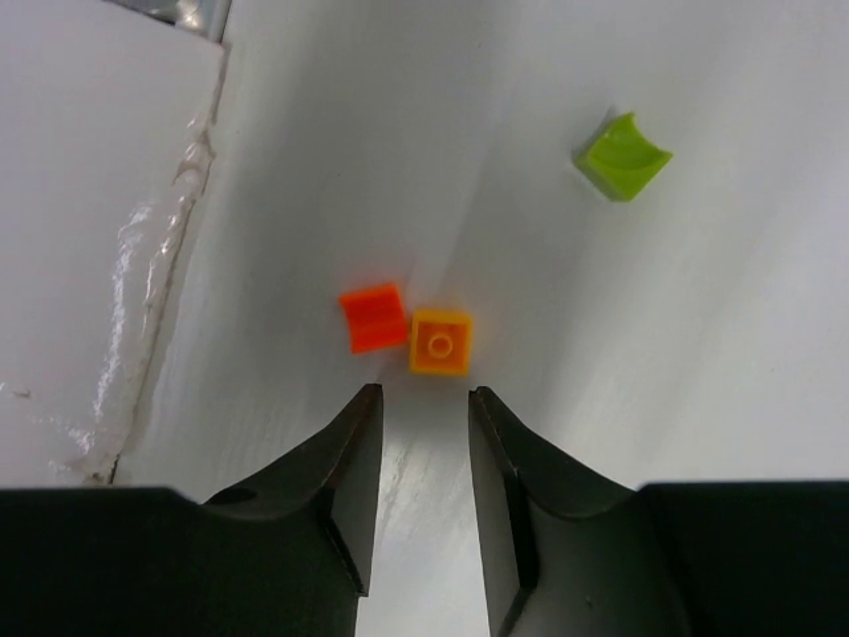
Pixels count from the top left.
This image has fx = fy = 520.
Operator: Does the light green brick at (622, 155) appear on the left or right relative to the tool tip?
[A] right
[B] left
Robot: A
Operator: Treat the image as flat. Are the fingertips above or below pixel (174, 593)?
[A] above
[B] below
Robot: A
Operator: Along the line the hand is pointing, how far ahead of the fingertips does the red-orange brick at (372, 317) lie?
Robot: 1.5 centimeters
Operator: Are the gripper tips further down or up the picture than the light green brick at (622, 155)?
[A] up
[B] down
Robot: B
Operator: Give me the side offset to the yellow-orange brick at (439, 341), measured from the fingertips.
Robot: Right by 0.4 centimeters
